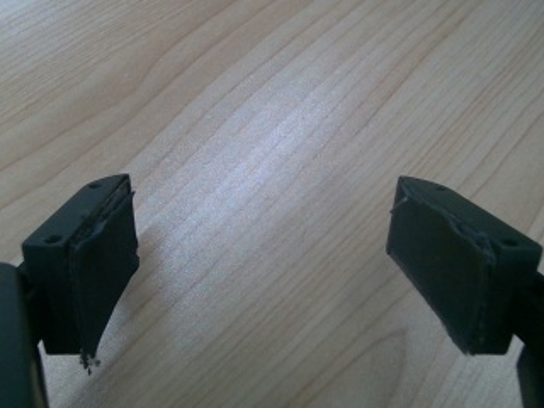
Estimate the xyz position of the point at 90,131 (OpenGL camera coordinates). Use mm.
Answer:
(-64, 25, -124)

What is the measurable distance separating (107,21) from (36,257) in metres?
0.116

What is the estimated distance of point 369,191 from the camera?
0.436 ft

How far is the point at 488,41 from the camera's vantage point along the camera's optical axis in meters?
0.166

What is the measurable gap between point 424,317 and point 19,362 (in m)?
0.111

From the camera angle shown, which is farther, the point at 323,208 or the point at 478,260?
the point at 323,208

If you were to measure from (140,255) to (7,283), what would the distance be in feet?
0.172

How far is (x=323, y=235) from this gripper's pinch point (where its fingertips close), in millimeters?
31

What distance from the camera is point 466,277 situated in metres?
0.078

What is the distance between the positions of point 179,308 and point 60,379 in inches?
1.48

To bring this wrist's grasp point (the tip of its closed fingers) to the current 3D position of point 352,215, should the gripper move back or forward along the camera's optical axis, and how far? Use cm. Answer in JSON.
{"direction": "forward", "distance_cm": 2.1}

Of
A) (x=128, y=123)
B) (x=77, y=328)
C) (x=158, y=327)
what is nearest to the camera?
(x=77, y=328)

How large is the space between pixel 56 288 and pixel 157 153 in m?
0.069

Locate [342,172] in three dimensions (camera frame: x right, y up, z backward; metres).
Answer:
(0.025, 0.011, -0.134)

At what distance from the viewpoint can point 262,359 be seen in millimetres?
108

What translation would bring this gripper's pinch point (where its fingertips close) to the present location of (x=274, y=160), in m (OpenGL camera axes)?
(0.005, 0.011, -0.023)

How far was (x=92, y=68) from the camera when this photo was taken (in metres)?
0.133

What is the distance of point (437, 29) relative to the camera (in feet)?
0.540

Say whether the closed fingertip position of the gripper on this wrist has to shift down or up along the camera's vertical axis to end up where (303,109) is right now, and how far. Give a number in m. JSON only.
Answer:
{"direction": "up", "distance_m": 0.031}

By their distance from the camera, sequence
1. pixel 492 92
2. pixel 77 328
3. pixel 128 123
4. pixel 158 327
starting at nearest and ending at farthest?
pixel 77 328, pixel 158 327, pixel 128 123, pixel 492 92

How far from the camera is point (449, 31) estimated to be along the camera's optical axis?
0.165 meters

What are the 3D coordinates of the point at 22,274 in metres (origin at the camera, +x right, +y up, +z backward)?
(-0.047, -0.013, -0.065)

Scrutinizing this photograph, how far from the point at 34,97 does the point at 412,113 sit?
14.1 cm

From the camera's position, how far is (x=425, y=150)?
0.466ft

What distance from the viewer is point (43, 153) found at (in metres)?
0.119

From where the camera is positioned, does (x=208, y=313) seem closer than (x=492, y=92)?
Yes
